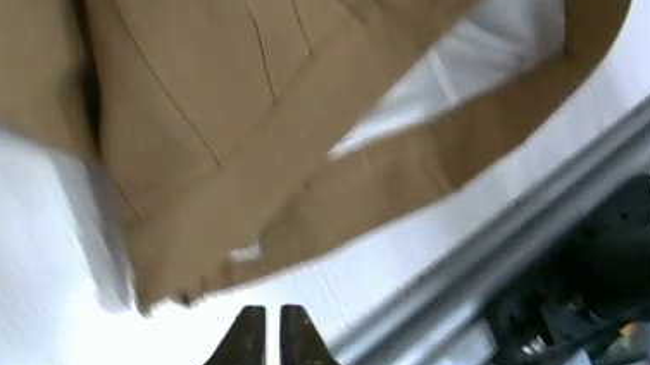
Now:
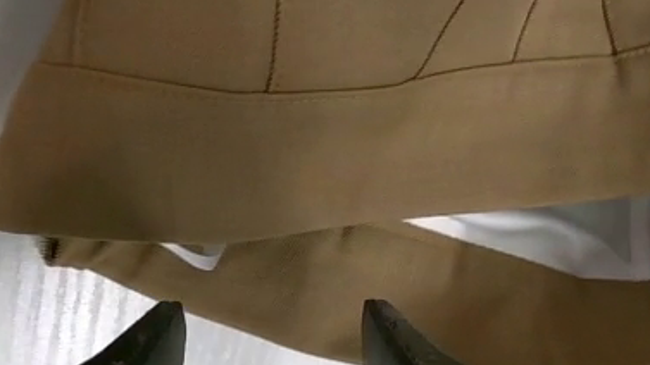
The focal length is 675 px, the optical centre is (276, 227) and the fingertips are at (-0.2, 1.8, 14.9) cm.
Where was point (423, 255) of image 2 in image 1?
[350, 166]
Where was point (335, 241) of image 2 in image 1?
[304, 192]
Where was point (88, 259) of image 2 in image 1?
[202, 288]
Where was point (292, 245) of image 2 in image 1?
[287, 209]
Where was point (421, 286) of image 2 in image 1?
[359, 182]
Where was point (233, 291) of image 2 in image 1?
[279, 253]
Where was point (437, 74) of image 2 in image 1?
[282, 91]
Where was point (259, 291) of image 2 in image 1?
[290, 243]
